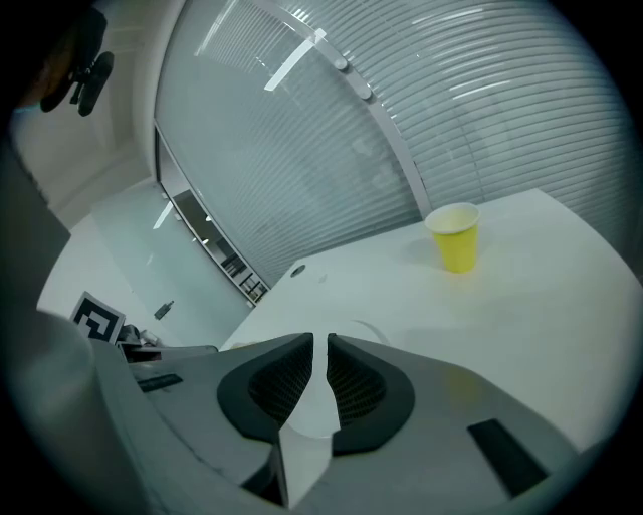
Operator: Guess how far the narrow slit @ (322,341) is from the lens.
Robot: 22.6 centimeters
Operator: How far is the spot at pixel (270,211) from me, looking through this camera?
Robot: 64.4 centimeters
Operator: Estimate how far from the lens the spot at pixel (414,283) is.
Robot: 21.2 centimeters
Operator: The spot at pixel (196,163) or the spot at pixel (286,182), which one's closer?
Robot: the spot at pixel (286,182)
Operator: Give the depth of the spot at pixel (315,388) relative to the camera.
Robot: 16.2 centimeters
Operator: Camera distance of the spot at pixel (202,171)?
Robot: 67.7 centimeters
Operator: depth of the spot at pixel (350,229)
Robot: 52.7 centimeters
Operator: Give the 3D distance separating the spot at pixel (350,229) and the narrow slit @ (322,341).
Robot: 39.3 centimeters
